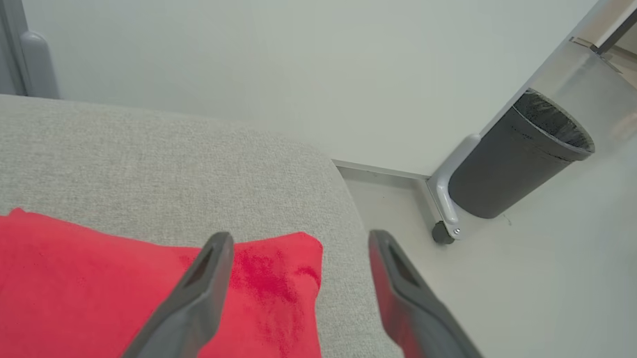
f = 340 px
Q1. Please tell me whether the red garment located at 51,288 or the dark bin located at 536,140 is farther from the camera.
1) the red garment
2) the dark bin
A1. 2

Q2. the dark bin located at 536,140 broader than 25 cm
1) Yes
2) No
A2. 2

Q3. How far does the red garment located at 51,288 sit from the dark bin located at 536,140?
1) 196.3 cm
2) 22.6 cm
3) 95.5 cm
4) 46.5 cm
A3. 3

